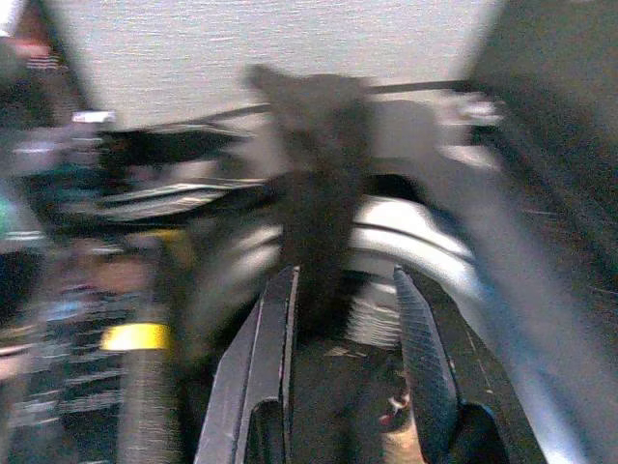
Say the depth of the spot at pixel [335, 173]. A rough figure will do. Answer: It's about 0.38 m away.
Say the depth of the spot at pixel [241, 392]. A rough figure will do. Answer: It's about 0.07 m away.
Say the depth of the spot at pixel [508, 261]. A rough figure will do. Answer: It's about 0.33 m away.
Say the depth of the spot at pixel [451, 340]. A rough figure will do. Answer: It's about 0.08 m away.
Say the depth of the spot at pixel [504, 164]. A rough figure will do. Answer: It's about 0.33 m away.
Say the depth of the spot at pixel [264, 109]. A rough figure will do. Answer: It's about 0.38 m away.
